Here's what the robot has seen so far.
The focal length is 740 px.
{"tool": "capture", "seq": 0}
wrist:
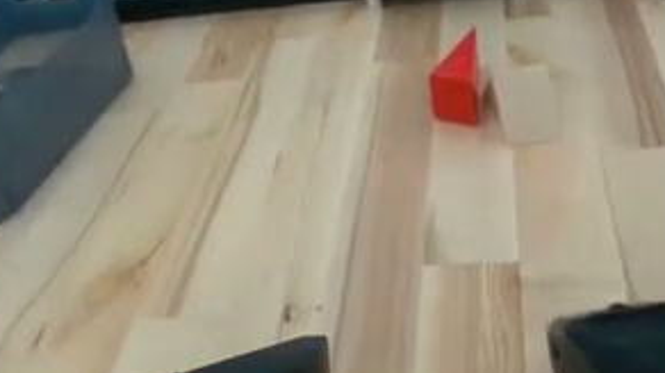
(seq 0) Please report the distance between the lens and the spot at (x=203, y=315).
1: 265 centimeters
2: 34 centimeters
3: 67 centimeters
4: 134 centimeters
2: 34 centimeters

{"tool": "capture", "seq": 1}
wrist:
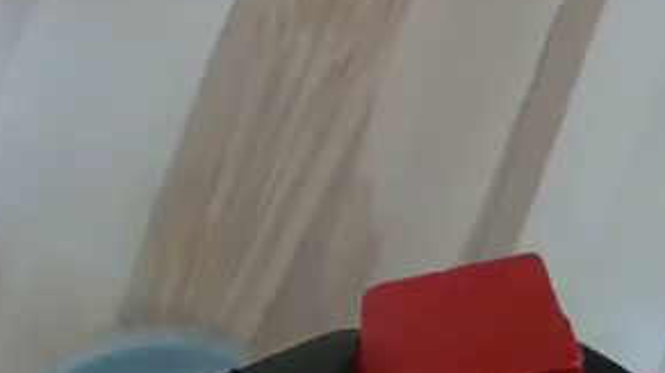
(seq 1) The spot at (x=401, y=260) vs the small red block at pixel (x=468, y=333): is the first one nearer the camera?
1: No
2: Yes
1: No

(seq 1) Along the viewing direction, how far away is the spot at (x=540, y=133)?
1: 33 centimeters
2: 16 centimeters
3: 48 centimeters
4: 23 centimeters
4: 23 centimeters

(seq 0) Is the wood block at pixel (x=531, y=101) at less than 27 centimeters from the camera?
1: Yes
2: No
2: No

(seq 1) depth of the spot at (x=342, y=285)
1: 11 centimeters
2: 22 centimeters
2: 22 centimeters

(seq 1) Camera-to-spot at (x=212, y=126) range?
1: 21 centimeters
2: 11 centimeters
1: 21 centimeters

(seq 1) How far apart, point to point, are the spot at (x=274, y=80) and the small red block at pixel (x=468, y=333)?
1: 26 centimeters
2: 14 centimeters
2: 14 centimeters

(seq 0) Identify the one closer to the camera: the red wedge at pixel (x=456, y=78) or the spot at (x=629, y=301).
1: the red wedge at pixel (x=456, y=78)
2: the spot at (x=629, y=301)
2: the spot at (x=629, y=301)

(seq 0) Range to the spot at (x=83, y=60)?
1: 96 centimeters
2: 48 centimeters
2: 48 centimeters

